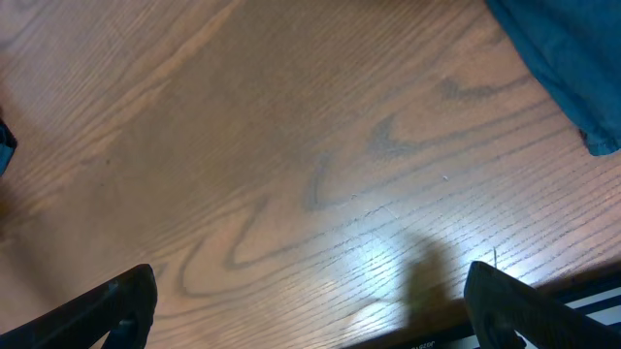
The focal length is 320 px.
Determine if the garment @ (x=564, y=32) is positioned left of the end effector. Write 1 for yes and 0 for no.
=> 0
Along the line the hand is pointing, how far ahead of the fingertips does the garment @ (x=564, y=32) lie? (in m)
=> Approximately 0.184 meters.
